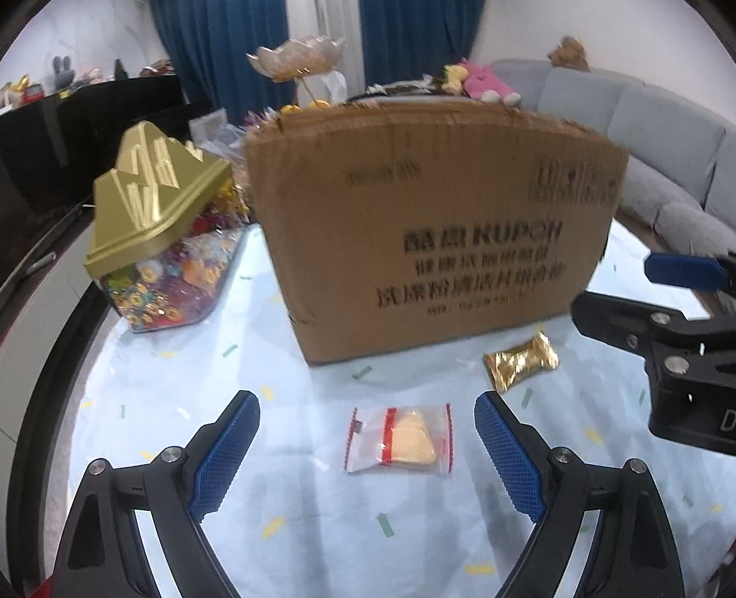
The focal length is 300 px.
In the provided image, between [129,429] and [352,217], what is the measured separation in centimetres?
23.3

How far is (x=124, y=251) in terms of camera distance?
0.18m

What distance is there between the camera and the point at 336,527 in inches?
4.81

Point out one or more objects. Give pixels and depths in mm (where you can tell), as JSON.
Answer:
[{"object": "gold lid", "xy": [153, 211], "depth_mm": 191}, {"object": "clear-wrapped pastry", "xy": [400, 438]}]

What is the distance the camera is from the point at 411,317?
7.23 inches

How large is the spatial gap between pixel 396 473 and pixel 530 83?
2.54 m

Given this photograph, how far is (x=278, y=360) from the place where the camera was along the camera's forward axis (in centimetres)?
21.1

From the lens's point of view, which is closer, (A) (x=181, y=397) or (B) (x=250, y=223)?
(A) (x=181, y=397)

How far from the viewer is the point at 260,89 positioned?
1864 mm

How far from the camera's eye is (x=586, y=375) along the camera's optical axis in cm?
17.2

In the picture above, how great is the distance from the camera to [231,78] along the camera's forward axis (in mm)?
1745

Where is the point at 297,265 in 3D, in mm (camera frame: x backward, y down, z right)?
(-145, -17, -35)

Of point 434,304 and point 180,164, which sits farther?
point 180,164

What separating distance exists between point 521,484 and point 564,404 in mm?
132

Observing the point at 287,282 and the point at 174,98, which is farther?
the point at 174,98

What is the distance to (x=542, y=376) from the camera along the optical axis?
0.18m

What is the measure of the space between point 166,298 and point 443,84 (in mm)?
2491

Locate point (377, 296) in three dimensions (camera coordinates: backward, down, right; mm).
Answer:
(-168, -1, 5)
